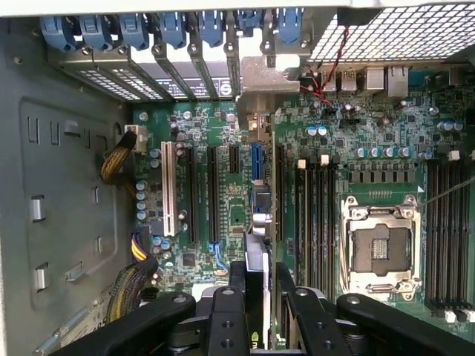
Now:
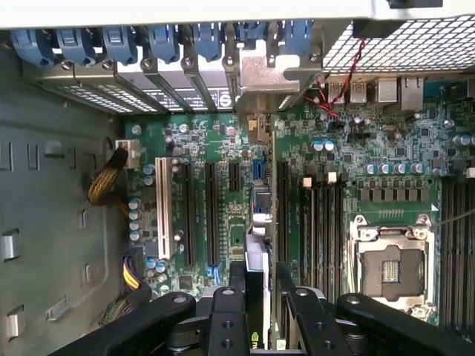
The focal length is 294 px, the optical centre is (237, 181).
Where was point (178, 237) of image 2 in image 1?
[182, 216]
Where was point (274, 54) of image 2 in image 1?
[270, 42]
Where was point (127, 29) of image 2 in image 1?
[141, 18]
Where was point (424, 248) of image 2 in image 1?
[410, 227]
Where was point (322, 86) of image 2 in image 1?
[315, 75]
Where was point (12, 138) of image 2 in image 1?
[39, 115]
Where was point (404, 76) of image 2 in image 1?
[390, 65]
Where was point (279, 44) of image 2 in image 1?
[274, 32]
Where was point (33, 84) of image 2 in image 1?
[55, 68]
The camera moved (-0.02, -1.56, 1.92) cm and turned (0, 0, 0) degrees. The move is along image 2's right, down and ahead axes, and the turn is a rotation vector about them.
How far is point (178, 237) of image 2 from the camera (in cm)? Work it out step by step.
Same point in image 1: (182, 216)
Lens distortion: small
Corrected for the turn = (182, 216) rotated by (0, 0, 0) degrees = (182, 216)
Disparity in y = 216 − 237 = -21 px
Pixels from centre = 216 − 181 = 35 px
Depth = (focal length × move down − pixels from centre × move ahead) ÷ disparity = (294 × (-1.56) − 35 × 1.92) ÷ (-21) = (-458.64 − 67.2) ÷ (-21) = -525.84 ÷ (-21) = 25.0 cm
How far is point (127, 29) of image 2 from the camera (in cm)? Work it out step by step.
Same point in image 1: (141, 18)
Lens distortion: small
Corrected for the turn = (141, 18) rotated by (0, 0, 0) degrees = (141, 18)
Disparity in x = 141 − 127 = 14 px
Pixels from centre = 141 − 237 = -96 px
Depth = (focal length × move right − pixels from centre × move ahead) ÷ disparity = (294 × (-0.02) − (-96) × 1.92) ÷ 14 = (-5.88 − (-184.32)) ÷ 14 = 178.44 ÷ 14 = 12.7 cm
